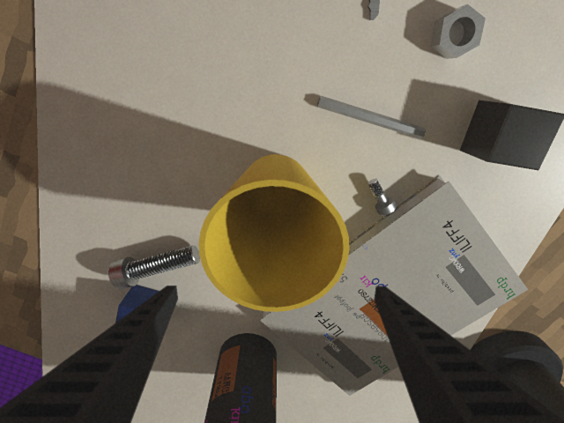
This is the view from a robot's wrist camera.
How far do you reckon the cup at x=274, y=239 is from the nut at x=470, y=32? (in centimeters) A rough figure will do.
19
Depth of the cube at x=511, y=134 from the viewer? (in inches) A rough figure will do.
8
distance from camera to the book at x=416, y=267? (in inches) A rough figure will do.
10
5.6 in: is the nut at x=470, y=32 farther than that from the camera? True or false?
true
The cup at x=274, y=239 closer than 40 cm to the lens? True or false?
true
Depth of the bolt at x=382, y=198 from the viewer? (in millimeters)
246
